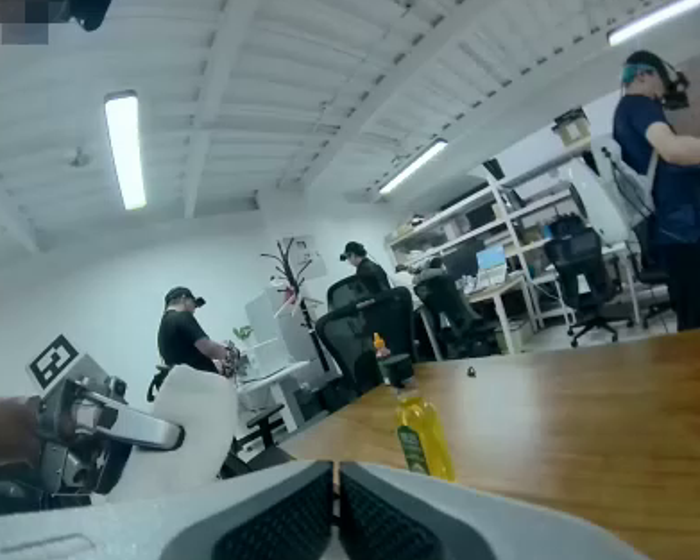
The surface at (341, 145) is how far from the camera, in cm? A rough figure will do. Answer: 306 cm
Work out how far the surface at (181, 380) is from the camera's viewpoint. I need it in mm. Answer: 225 mm
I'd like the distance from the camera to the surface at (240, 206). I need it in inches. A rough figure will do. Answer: 138 in
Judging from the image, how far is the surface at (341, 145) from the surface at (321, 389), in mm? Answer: 2644 mm
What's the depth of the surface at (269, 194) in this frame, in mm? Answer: 3674 mm
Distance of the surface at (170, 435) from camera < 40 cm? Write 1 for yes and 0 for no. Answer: 1
